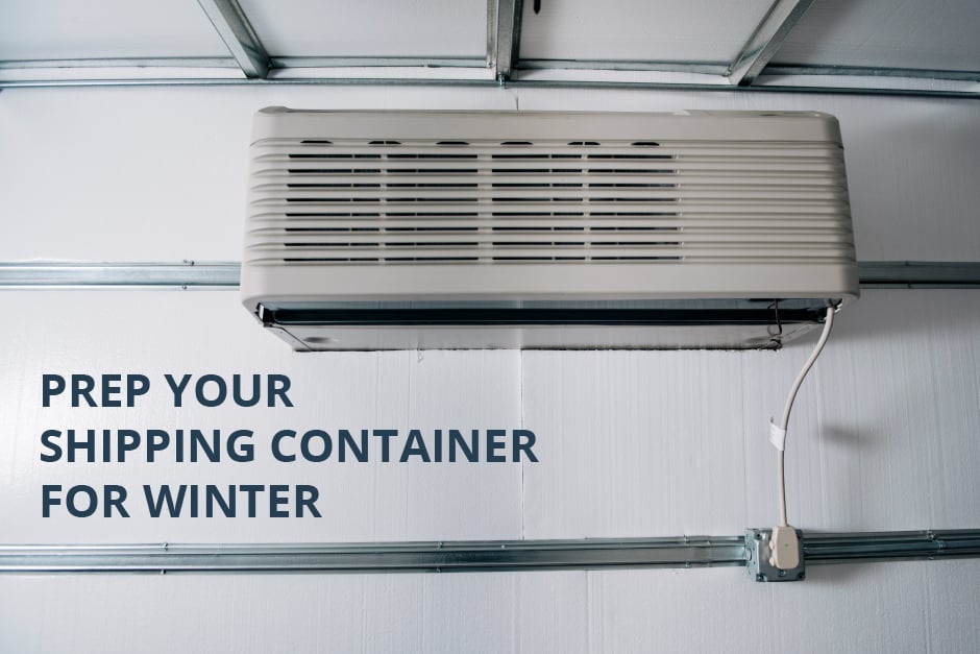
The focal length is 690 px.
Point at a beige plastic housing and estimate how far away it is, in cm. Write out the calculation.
Position in the image: (546, 228)
Edge pixels: (246, 228), (847, 228)
Size in pixels = 847 - 246 = 601 px
Actual size ~ 96.5 cm
Depth = focal length * actual size / size in pixels = 690 * 96.5 / 601 = 110.8 cm
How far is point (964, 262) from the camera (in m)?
1.51
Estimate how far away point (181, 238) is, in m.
1.46
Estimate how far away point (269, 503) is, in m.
1.39
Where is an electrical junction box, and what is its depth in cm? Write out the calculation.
Position in the image: (765, 554)
Edge pixels: (745, 542), (805, 578)
Size in pixels = sqrt((805 - 745)**2 + (578 - 542)**2) = 70 px
Actual size ~ 13.7 cm
Depth = focal length * actual size / size in pixels = 690 * 13.7 / 70 = 135.0 cm
